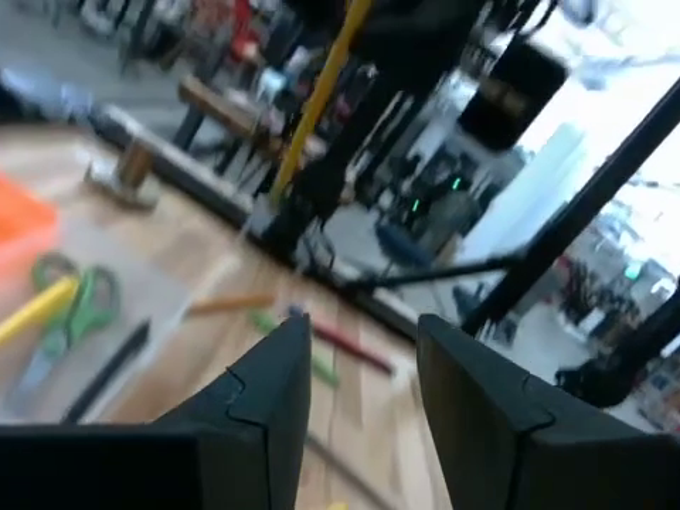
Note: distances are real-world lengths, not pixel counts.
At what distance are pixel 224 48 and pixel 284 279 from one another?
5107 millimetres

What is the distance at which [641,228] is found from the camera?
462.4cm

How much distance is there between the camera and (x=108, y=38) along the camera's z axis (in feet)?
16.478

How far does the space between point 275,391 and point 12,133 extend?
2.121 feet

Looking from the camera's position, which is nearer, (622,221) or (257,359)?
(257,359)

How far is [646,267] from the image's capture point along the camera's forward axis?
4.602 meters

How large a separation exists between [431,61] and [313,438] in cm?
33.8

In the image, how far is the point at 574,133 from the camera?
4.267 meters

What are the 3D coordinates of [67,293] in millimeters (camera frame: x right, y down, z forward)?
(-218, 31, 359)

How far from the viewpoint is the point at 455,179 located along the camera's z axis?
2.780 meters

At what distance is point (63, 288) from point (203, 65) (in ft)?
17.808

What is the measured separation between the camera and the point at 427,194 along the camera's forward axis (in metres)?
2.742

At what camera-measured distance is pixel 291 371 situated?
76mm

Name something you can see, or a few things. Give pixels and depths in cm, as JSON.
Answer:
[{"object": "black pen", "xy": [109, 371], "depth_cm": 33.5}, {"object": "yellow marker", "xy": [7, 329], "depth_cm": 30.2}]

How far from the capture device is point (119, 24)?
4.990 m

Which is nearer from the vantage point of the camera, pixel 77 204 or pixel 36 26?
pixel 77 204

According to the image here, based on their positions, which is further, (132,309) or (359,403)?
(359,403)

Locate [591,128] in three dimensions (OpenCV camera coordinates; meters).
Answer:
(2.316, -1.169, 4.266)
